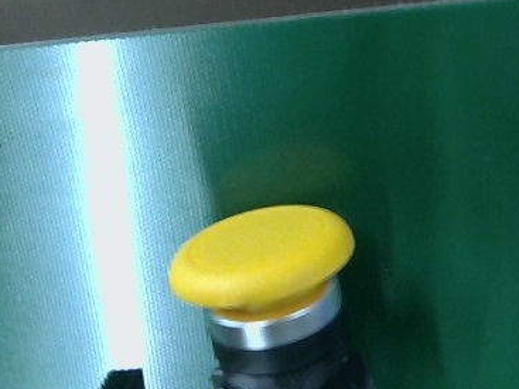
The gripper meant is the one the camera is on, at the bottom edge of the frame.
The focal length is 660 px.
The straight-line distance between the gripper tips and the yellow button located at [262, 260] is 1.9 in.
